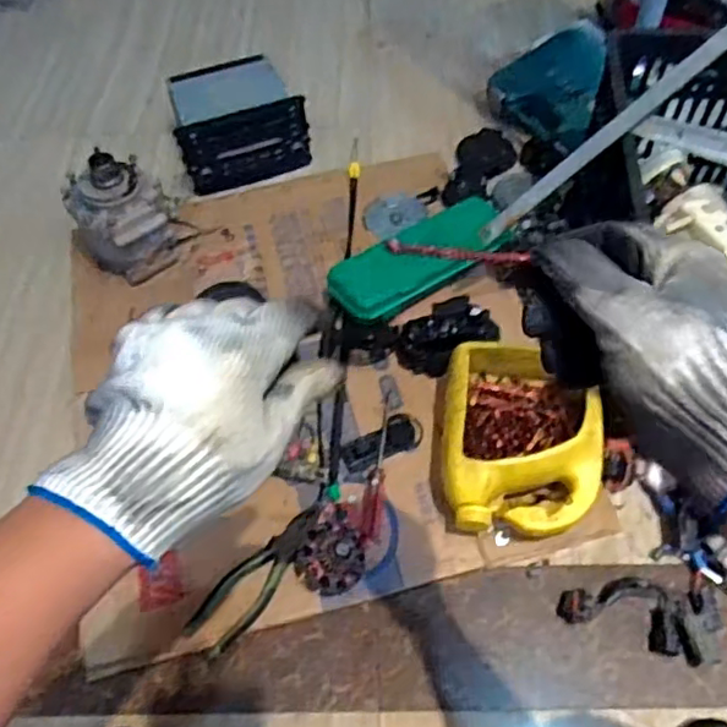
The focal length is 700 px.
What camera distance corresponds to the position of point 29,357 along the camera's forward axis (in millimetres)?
1025

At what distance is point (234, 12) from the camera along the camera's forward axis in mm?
1536

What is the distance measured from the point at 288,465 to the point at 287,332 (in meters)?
0.550

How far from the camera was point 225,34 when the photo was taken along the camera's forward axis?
4.854 feet

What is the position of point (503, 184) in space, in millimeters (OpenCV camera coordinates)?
(229, -293, 1138)

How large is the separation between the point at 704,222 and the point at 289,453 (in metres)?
0.543

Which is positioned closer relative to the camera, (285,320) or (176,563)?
(285,320)

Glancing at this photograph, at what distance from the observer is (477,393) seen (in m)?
0.894

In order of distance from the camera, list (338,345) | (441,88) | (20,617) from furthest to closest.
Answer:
(441,88)
(338,345)
(20,617)

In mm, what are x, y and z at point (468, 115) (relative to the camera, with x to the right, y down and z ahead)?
(189, -447, 1257)

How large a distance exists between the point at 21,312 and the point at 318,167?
53.1cm

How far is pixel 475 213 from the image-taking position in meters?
1.044

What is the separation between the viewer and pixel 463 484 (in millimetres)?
771

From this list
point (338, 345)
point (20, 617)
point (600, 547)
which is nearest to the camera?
point (20, 617)

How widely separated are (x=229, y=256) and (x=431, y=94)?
1.700ft

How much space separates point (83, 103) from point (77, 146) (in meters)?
0.141

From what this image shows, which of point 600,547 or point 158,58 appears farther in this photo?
point 158,58

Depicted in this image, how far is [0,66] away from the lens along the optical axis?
1.534m

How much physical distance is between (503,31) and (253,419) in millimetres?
1350

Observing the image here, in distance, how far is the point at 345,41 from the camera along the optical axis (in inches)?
56.38

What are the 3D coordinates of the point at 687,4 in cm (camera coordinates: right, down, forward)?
(54.9, -60.9, 118.2)

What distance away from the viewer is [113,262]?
3.364 feet

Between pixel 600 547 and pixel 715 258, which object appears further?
pixel 600 547
